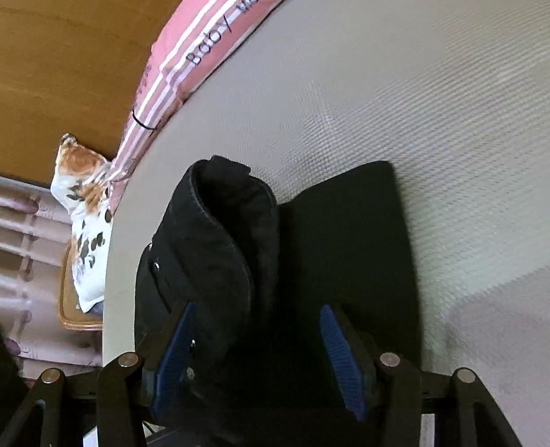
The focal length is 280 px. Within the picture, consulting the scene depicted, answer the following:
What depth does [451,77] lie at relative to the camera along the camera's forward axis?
0.121 meters

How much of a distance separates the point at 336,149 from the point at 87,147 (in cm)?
93.2

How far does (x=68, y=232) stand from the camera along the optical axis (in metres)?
1.016

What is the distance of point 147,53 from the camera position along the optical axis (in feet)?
1.659

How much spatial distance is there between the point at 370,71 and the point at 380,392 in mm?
189

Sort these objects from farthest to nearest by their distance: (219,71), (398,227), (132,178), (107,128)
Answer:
(107,128) → (132,178) → (219,71) → (398,227)

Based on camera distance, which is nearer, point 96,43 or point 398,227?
point 398,227

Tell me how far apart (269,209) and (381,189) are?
0.065m

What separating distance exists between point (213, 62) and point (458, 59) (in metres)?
0.341

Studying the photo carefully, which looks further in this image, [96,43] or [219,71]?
[96,43]

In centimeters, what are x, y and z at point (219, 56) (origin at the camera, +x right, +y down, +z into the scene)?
(-7.6, -24.4, 34.7)

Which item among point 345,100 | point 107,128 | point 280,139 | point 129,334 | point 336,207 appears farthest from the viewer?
point 107,128

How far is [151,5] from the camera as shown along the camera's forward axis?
390 millimetres

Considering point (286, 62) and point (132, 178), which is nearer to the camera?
point (286, 62)

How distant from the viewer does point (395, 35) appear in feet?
0.507

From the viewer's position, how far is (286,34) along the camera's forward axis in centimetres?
25.8

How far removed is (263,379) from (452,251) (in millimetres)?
127

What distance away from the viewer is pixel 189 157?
0.364 meters

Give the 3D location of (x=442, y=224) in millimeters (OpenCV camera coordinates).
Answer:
(80, 0, 117)

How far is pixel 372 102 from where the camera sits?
162 millimetres

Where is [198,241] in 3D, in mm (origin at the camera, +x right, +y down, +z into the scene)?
(-44, 10, 158)

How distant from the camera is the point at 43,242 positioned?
936 mm

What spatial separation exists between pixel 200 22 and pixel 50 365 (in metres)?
1.304
